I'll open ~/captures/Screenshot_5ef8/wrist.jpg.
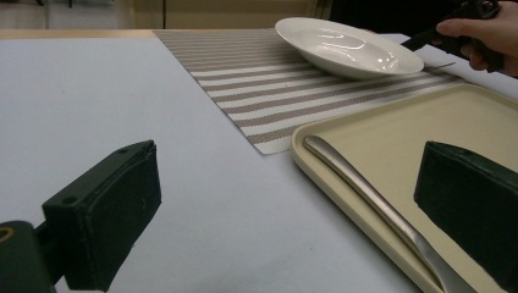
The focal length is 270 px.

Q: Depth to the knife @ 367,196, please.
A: Somewhere near 0.179 m.
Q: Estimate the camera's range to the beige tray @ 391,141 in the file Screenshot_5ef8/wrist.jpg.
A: I'd say 0.250 m.
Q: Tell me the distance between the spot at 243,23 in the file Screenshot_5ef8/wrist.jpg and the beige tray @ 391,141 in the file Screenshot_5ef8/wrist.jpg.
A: It's about 1.593 m.
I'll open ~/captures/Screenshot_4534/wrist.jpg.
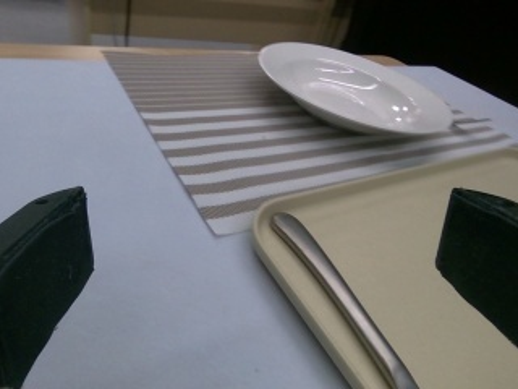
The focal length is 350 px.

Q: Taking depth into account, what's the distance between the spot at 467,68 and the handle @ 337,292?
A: Approximately 1.211 m.
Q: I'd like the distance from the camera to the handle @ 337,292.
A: It's roughly 0.191 m from the lens.
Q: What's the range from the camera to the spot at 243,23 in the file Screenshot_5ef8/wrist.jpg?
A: Roughly 1.637 m.
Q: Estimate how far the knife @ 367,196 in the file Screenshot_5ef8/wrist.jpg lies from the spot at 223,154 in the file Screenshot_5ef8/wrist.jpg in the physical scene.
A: That's roughly 0.105 m.
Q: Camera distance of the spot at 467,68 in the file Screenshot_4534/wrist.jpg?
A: Close to 1.146 m.
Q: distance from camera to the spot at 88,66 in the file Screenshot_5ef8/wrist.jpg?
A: 0.266 m, roughly.
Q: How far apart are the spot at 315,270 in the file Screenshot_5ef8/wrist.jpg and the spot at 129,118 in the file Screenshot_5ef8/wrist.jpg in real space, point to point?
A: Close to 0.177 m.
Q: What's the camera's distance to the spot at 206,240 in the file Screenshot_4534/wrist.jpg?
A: Roughly 0.207 m from the viewpoint.
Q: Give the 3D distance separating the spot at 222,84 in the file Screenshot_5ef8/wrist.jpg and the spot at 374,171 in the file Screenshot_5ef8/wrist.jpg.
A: My estimate is 0.174 m.
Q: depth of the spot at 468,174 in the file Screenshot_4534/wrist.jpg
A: Close to 0.356 m.
